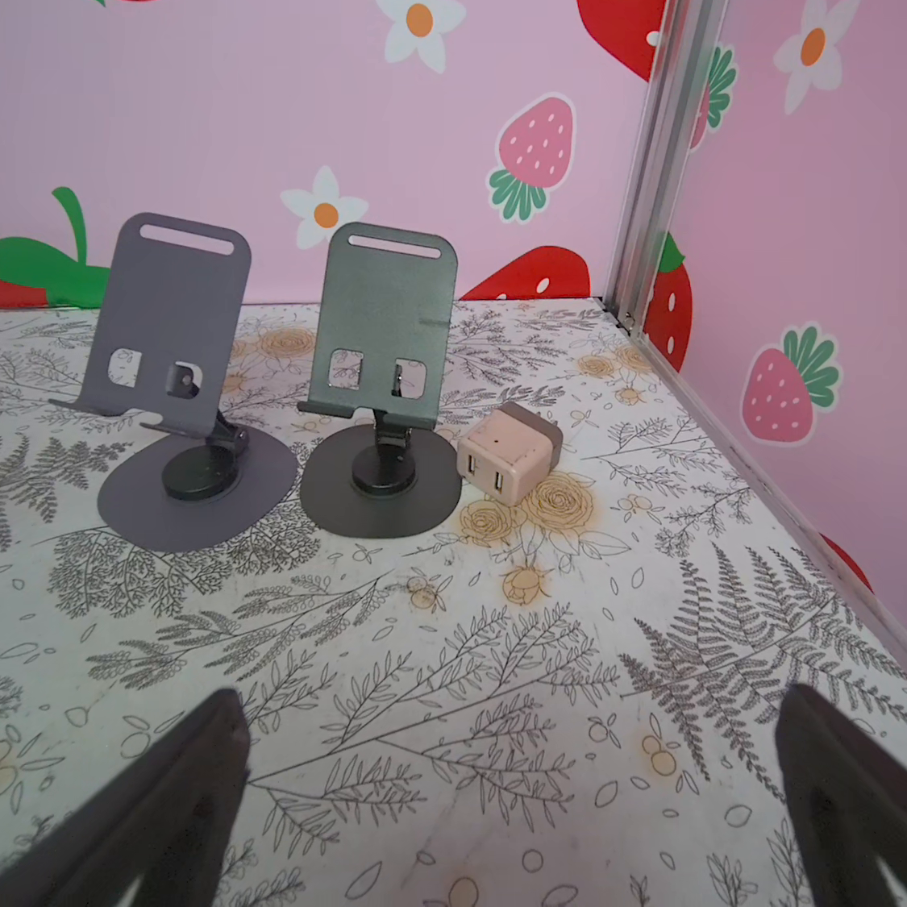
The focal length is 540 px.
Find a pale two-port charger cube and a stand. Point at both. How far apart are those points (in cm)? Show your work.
Pale two-port charger cube: pixel (508, 451), depth: about 27.7 cm
Stand: pixel (201, 485), depth: about 26.2 cm
Offset across the image: about 14.8 cm
Depth offset = 27.7 - 26.2 = 1.5 cm
Straight-line distance = sqrt(offset across the image^2 + depth offset^2) = sqrt(14.8^2 + 1.5^2) = 14.9 cm
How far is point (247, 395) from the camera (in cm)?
33.2
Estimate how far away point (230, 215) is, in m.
0.416
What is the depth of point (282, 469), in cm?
28.6
